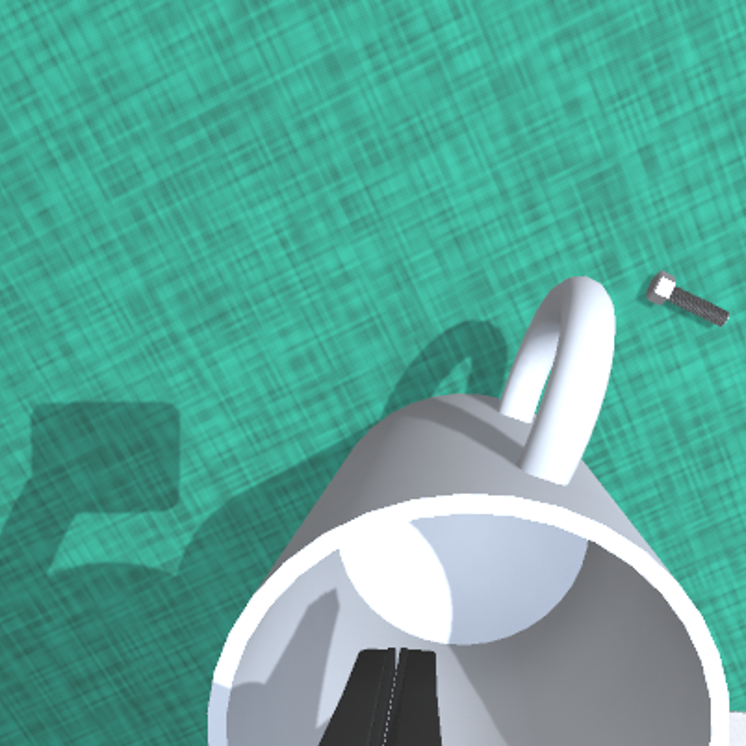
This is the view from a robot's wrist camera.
Move the end effector until it points at the bolt at (683, 299) — how far in each direction, sideways and vertical? (Unit: centimeters)
=> 7.6 cm right; 6.4 cm up
From the wrist camera, does the mug at (511, 624) show up left or right of the gripper?
=> Right
which way in the cam pic up or down so the jaws face point (411, 104)
=> Up
How far is it from the fingertips to point (561, 589)? (Unit: centimeters)
=> Approximately 9.6 cm
What's the approach-axis offset to the bolt at (683, 299) from the fingertips? (Unit: centimeters)
=> Approximately 8.2 cm
